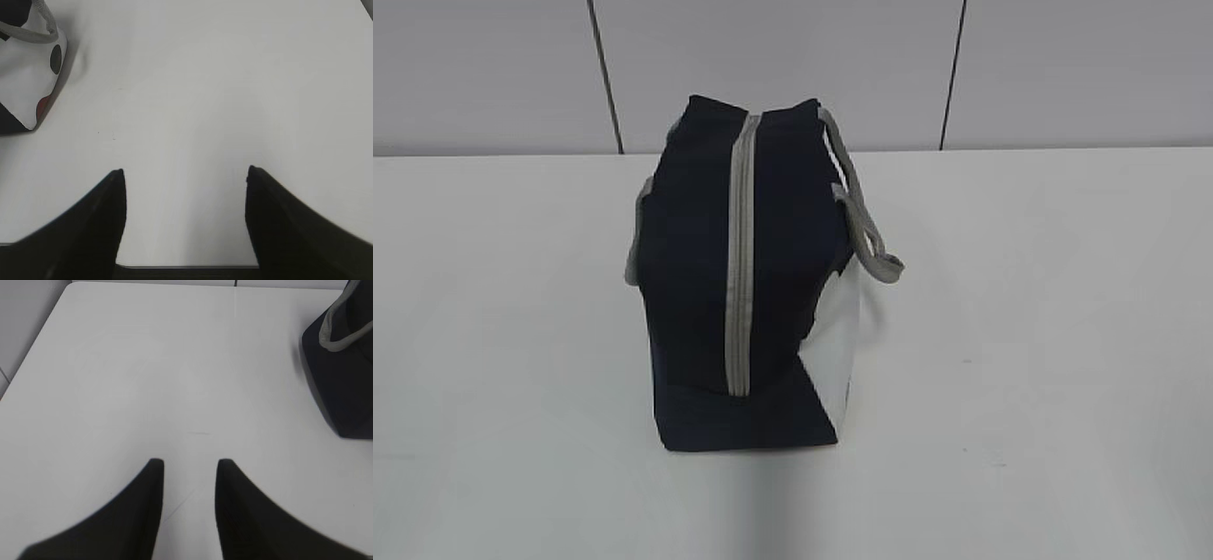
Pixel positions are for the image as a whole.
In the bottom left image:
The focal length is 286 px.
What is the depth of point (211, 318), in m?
0.62
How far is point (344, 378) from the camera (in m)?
0.42
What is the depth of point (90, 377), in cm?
50.8
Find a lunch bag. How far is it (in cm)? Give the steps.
Pixel: (344, 378)
Endpoints: (337, 299), (337, 433)
Apparent size = 433 - 299 = 134 px
True size ~ 20.8 cm
Depth = focal length * true size / apparent size = 286 * 20.8 / 134 = 44.4 cm
